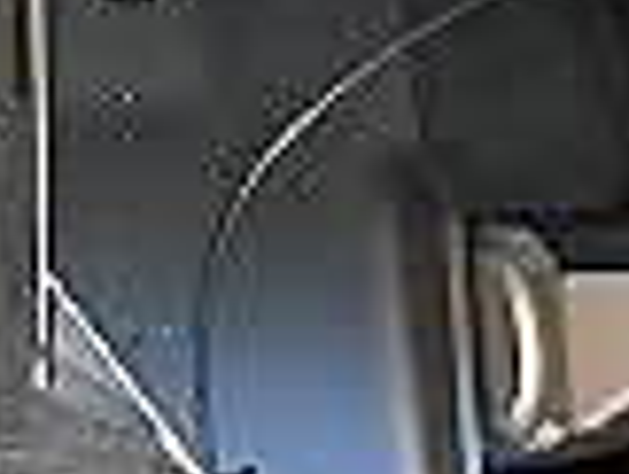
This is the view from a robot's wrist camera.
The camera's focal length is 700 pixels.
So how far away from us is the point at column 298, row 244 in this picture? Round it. 41 centimeters
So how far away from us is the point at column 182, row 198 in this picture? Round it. 40 centimeters
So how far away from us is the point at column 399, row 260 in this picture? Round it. 42 centimeters
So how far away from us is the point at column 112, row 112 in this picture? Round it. 40 centimeters
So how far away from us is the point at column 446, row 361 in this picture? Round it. 40 centimeters
